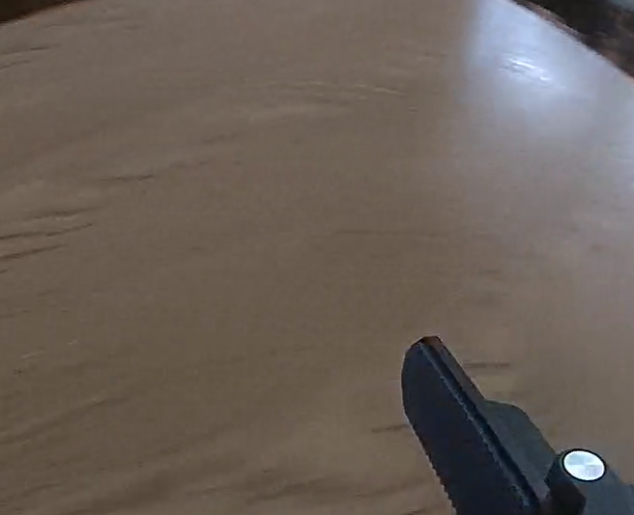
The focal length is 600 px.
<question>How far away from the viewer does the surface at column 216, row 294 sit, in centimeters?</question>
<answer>26.9 centimeters</answer>
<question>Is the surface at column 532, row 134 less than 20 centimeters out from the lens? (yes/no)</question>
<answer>No</answer>
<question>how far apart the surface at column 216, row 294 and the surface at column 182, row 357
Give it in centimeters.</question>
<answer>3.7 centimeters</answer>
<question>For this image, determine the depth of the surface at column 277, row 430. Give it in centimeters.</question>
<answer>23.3 centimeters</answer>
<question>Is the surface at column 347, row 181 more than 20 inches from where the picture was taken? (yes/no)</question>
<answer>No</answer>
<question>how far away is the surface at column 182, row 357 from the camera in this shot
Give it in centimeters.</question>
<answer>24.6 centimeters</answer>
